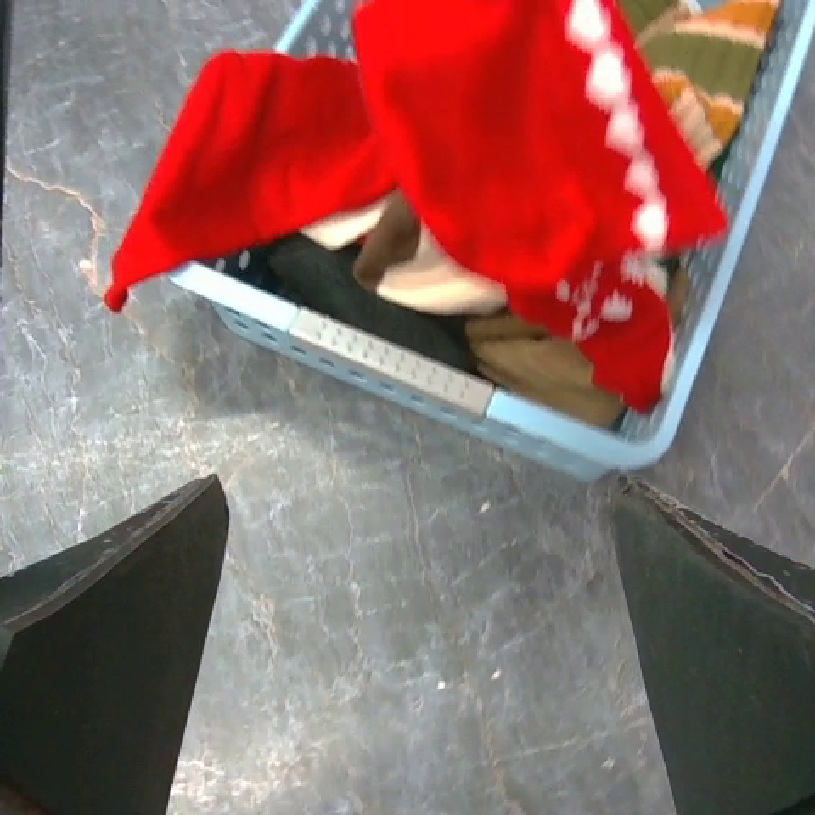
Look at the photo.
(1) Given that the sock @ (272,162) won't move, must the basket @ (576,449) go left or right to reach it?
Solution: left
(2) Suppose the gripper extends 10 cm forward. Do the fingertips end up beyond the point level with the sock? Write 1 for yes and 0 for no.
Solution: 0
(3) The basket @ (576,449) is the goal: which vertical direction on screen gets the sock there?
Solution: down
